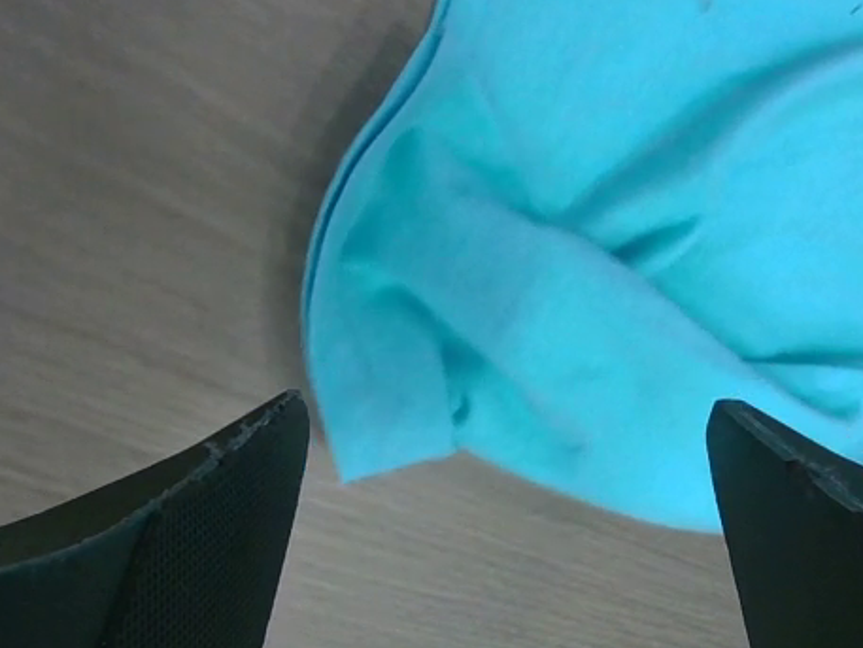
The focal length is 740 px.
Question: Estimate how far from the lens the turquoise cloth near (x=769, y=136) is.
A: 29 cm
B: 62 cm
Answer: A

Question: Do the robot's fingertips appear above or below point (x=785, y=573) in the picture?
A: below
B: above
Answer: B

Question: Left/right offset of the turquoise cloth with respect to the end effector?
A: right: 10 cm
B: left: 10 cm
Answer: A

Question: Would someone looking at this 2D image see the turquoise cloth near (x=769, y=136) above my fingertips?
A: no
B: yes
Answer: B

